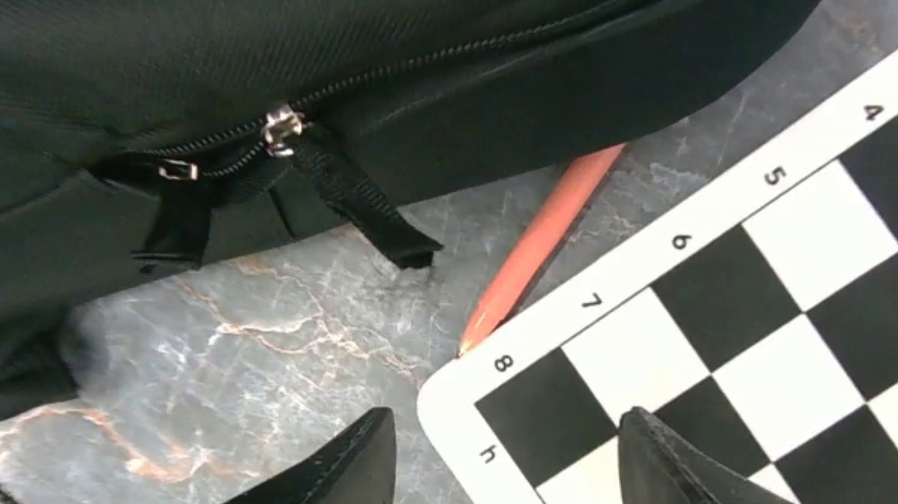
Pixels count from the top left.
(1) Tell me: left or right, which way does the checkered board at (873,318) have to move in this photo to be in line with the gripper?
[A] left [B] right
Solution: A
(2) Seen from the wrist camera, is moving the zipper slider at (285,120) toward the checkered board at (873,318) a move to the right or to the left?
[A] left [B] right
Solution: B
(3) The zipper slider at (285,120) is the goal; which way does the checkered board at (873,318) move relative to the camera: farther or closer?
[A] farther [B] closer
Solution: B
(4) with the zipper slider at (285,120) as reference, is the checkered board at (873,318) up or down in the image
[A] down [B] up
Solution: A
